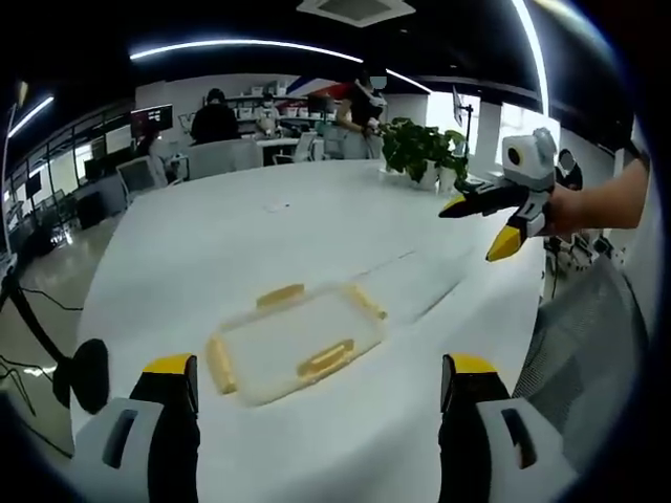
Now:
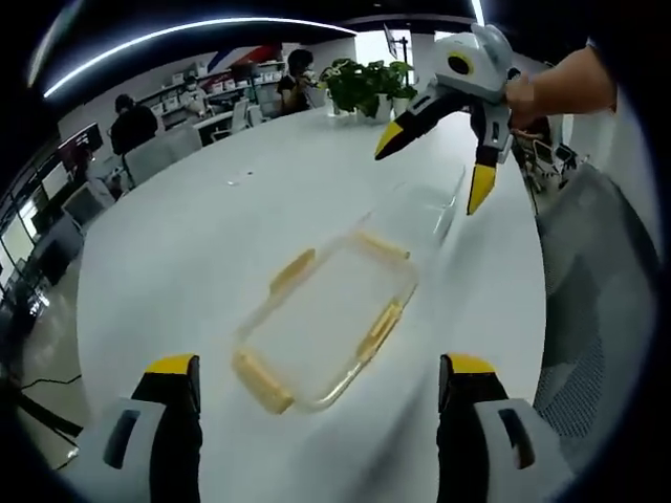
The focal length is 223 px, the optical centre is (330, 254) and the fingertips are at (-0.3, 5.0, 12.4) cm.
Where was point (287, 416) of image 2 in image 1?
[228, 399]
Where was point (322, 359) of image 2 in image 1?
[273, 369]
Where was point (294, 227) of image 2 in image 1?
[302, 263]
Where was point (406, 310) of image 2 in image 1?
[359, 358]
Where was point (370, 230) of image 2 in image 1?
[363, 285]
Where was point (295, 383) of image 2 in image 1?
[244, 378]
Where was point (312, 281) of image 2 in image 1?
[295, 311]
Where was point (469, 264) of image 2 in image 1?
[437, 341]
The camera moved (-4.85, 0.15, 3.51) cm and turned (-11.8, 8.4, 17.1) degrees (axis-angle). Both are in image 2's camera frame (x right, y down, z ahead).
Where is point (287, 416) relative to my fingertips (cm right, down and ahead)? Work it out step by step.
Match in image 1: (228, 399)
Lens distortion: too large to triangulate
Depth by eye ~ 13.6 cm
Right of the camera ~ -3.3 cm
Down from the camera ~ 12.6 cm
From the fingertips = (right, down, depth) - fingertips = (-3.3, 12.6, 13.6) - (-0.3, 5.0, 12.4) = (-3.0, 7.6, 1.2) cm
Is that point where the fingertips would close? no
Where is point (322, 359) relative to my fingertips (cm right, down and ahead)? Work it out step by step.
Match in image 1: (273, 369)
Lens distortion: noticeable, but triangulation still works here
Without the rotation = (273, 369) rotated by (11.8, -8.4, -17.1) degrees = (272, 335)
Parallax in x = 272 - 322 = -50 px
Pixels from centre = 272 - 330 = -58 px
Depth = (focal length * move right - pixels from centre * move ahead) / parallax = (223 * (-4.85) - (-58) * 3.51) / (-50) = (-1081.55 - (-203.58)) / (-50) = -877.97 / (-50) = 17.6 cm
Right of the camera ~ -0.7 cm
Down from the camera ~ 9.1 cm
From the fingertips = (right, down, depth) - fingertips = (-0.7, 9.1, 17.6) - (-0.3, 5.0, 12.4) = (-0.4, 4.1, 5.2) cm
Is that point where the fingertips would close? no
